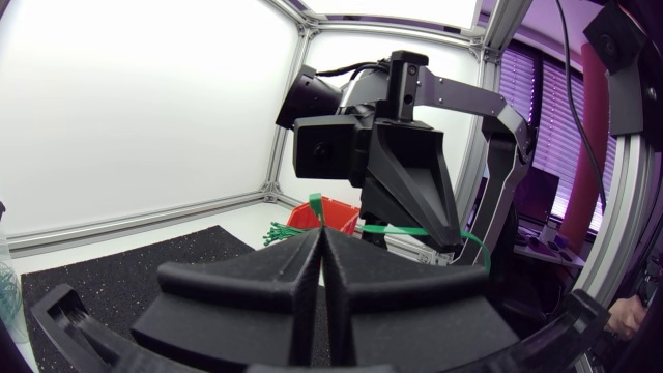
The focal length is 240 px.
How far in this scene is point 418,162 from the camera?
0.14 meters

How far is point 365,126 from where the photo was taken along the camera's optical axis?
0.17m

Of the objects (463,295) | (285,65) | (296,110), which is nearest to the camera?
(463,295)

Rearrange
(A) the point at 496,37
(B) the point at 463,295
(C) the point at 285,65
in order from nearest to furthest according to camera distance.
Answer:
(B) the point at 463,295 → (A) the point at 496,37 → (C) the point at 285,65

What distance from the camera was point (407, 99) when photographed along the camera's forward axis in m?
0.15

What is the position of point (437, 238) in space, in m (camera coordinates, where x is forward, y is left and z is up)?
(0.090, -0.050, -0.030)

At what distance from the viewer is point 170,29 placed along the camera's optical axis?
0.43 meters

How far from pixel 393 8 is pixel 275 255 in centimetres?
81.1

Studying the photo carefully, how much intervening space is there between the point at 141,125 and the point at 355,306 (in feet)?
2.08

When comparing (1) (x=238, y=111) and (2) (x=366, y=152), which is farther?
(1) (x=238, y=111)

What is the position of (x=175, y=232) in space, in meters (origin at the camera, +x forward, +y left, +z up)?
(0.533, 0.396, -0.173)

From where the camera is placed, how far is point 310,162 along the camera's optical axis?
179mm

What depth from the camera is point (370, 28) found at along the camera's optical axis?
0.75 meters

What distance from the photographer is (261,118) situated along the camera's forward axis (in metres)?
0.86

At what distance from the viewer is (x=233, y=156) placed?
0.79 meters

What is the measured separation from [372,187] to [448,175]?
0.05m

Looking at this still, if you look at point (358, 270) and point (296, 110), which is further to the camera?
point (296, 110)

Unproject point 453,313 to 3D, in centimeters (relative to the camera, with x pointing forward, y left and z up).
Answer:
(3.5, -2.6, -2.9)

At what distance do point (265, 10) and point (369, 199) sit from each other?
2.675 feet

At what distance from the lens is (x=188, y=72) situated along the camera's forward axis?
52.9cm

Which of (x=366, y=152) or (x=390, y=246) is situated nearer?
(x=366, y=152)

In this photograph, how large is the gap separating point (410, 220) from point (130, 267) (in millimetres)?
510

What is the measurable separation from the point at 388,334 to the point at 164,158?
2.232 ft
